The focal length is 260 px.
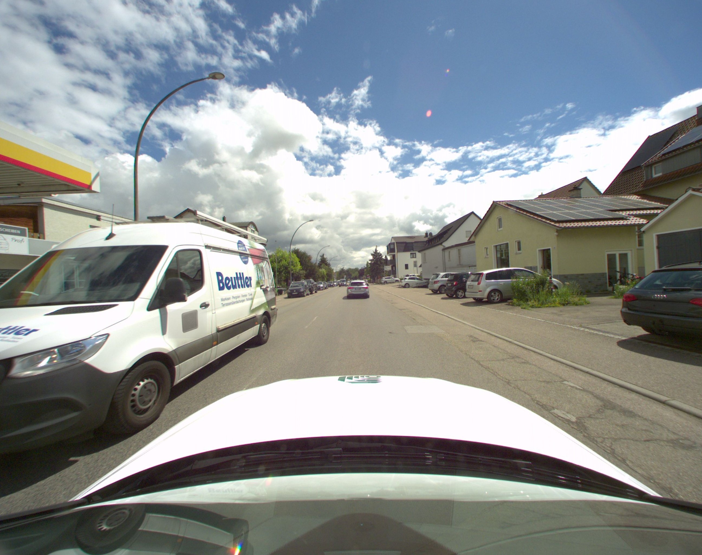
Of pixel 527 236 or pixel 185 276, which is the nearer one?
pixel 185 276

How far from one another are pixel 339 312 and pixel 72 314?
9.45m

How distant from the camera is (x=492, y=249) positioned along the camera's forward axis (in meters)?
20.4

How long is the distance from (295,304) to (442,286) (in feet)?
36.5

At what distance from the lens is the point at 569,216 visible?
46.7ft

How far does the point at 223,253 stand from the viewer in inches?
193

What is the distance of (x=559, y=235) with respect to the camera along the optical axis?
14.0 meters

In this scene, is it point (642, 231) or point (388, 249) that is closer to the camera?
point (642, 231)

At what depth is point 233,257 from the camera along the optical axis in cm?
522

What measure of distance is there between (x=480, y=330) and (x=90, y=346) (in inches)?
312

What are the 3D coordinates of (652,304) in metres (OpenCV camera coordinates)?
(5.38, 0.51, 4.78)

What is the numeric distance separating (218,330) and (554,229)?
1673 cm

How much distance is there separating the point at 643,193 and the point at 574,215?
34.8 ft

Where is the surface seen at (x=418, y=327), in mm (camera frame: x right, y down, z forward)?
(1857, 1532, 7859)

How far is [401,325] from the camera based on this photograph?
8.27 metres

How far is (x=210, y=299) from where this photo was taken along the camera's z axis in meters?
4.16

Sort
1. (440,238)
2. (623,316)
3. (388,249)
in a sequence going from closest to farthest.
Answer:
(623,316) < (440,238) < (388,249)

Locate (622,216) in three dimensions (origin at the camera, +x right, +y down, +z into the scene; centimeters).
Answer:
(1430, -314, 1410)

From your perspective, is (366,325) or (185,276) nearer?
(185,276)

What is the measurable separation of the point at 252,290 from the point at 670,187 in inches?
1075

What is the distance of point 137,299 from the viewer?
10.3 ft

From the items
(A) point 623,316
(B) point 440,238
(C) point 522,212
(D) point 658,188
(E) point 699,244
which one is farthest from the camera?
(B) point 440,238

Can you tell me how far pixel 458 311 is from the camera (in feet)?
35.2
